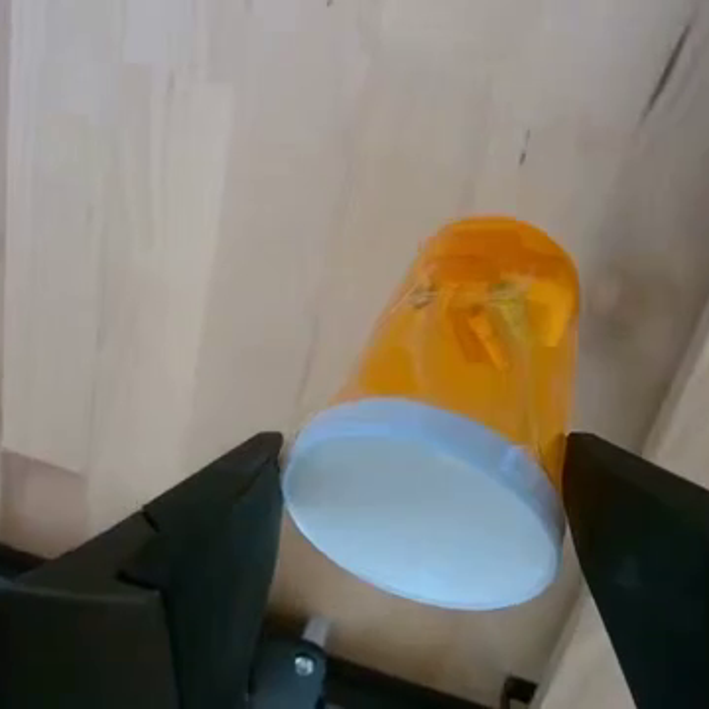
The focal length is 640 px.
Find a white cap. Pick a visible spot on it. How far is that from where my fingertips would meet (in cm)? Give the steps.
Where the fingertips would meet: at (423, 472), depth ≈ 11.0 cm
White cap: at (422, 501), depth ≈ 9.3 cm
Forward = object depth − fingertip depth = 9.3 − 11.0 = -1.7 cm
Right of the fingertips ≈ -0.2 cm
Down from the fingertips ≈ 0.1 cm
Straight-line distance = √(forward² + right² + down²) = √((-1.7)² + (-0.2)² + 0.1²) = 1.7 cm
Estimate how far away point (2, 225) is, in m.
0.275
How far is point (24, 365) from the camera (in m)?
0.296
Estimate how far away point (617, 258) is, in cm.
23.1
